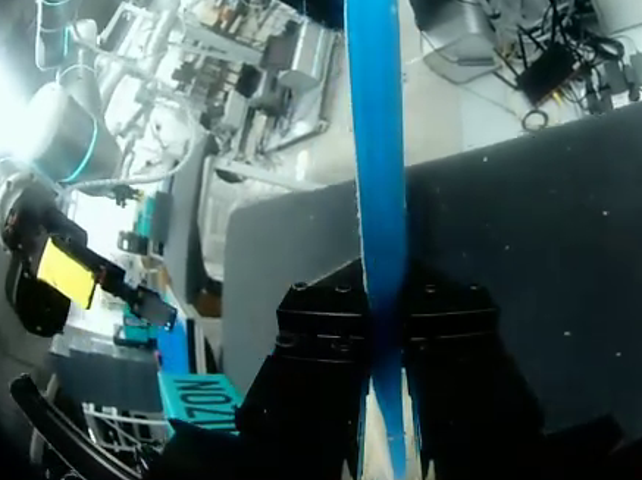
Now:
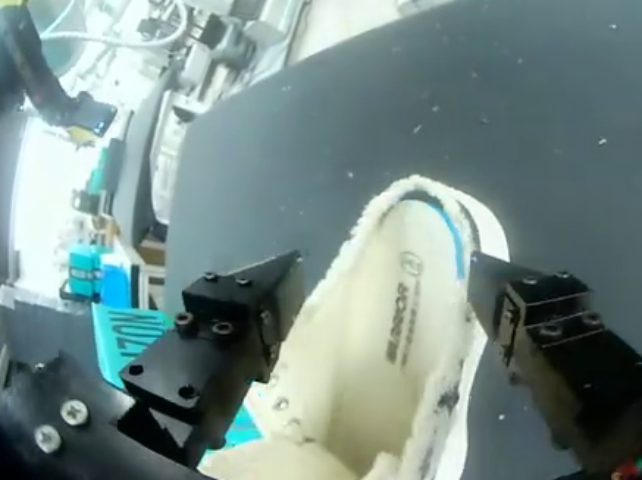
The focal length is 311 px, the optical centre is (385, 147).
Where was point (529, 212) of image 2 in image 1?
hidden
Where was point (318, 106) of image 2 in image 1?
[341, 245]
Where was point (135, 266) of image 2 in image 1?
[191, 320]
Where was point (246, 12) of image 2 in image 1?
[277, 61]
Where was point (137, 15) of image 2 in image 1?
[169, 67]
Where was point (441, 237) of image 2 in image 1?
hidden
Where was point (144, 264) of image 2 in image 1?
[199, 317]
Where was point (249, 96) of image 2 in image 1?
[282, 207]
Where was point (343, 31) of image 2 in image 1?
hidden
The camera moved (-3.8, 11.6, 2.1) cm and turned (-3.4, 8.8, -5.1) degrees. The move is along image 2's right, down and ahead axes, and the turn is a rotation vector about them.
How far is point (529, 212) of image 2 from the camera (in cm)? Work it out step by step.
In image 1: hidden, so can't triangulate
Depth ≈ 15.2 cm
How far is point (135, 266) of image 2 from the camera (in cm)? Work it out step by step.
In image 1: (191, 320)
Lens distortion: too large to triangulate
Depth ≈ 83.0 cm
